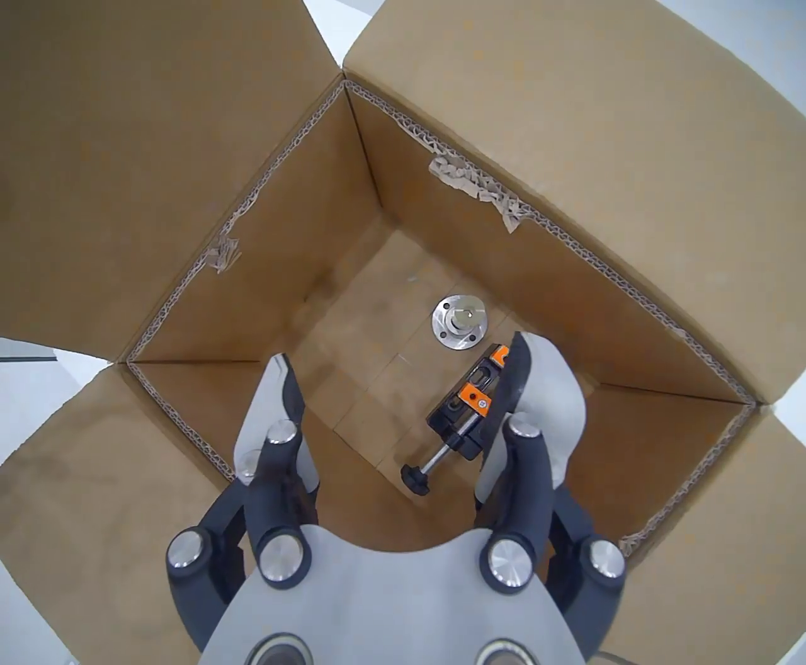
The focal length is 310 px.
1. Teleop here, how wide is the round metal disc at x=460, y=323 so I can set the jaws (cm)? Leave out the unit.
5.7
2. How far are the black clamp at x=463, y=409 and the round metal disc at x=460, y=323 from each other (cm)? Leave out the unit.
8.4
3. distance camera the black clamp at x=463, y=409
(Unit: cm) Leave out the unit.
29.2
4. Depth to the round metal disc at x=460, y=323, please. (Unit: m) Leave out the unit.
0.314
